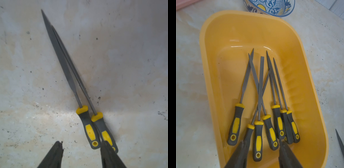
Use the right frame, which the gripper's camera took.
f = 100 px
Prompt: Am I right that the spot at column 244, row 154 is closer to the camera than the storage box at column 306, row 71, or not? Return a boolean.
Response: True

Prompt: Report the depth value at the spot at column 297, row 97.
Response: 200 mm

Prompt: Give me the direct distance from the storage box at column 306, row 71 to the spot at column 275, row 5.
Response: 175 mm

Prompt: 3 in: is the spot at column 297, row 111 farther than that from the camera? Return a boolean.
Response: True

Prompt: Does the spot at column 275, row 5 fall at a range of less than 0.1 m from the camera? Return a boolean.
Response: False

